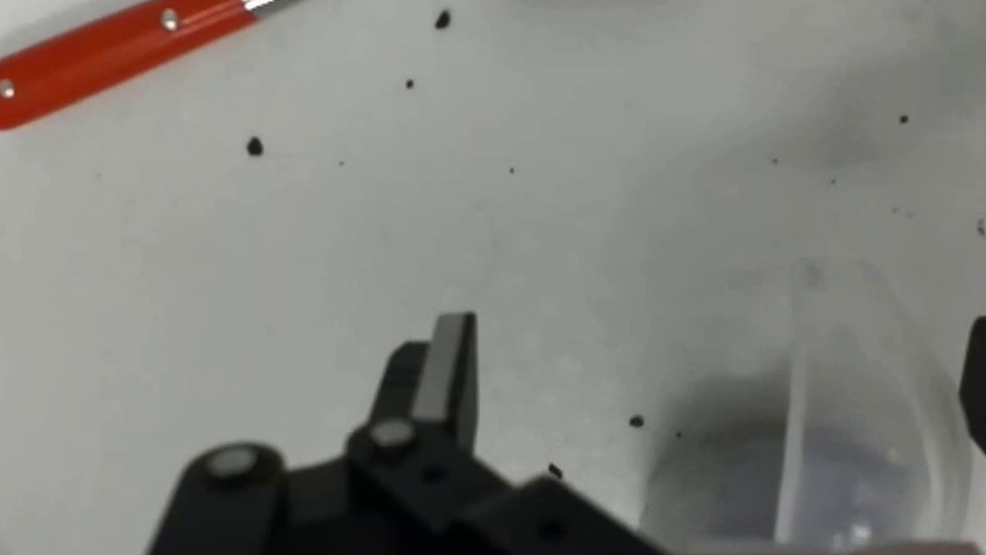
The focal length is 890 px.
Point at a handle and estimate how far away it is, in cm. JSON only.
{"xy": [38, 80], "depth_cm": 22.5}
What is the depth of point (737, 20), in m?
0.21
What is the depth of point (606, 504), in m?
0.24
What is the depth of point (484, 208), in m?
0.23
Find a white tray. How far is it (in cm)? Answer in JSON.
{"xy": [86, 293], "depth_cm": 25.2}
